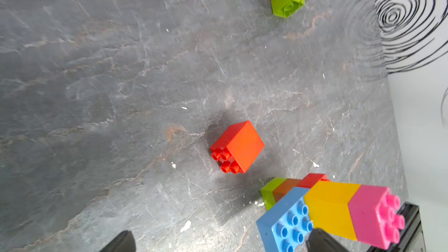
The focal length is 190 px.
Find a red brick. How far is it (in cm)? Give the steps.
Position in the image: (236, 148)
Opposite edges: (221, 167), (255, 130)
Size in the image = √((255 - 221)² + (167 - 130)²) = 50 px
Physical size ≈ 5.0 cm
Distance from the camera = focal length × physical size / size in the image = 190 × 5.0 / 50 = 19.0 cm
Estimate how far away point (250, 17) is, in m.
0.249
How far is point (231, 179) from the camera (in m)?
0.209
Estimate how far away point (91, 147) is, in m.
0.142
